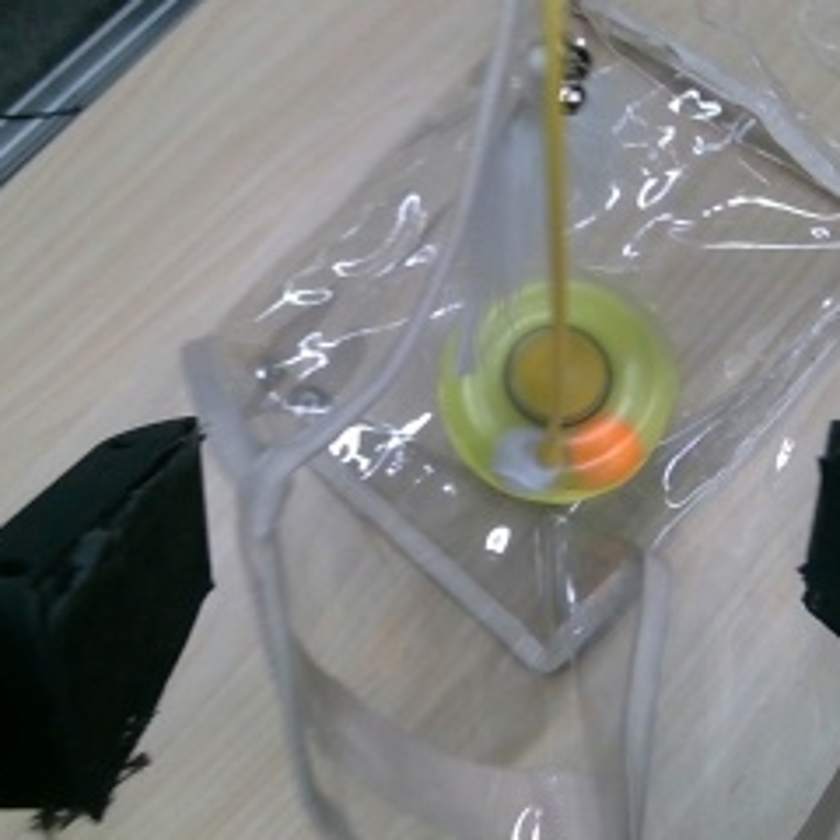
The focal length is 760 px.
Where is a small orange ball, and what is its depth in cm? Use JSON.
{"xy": [603, 446], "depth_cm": 27.1}
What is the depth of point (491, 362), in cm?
28.4
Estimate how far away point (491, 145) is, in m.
0.352
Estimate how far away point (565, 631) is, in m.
0.302
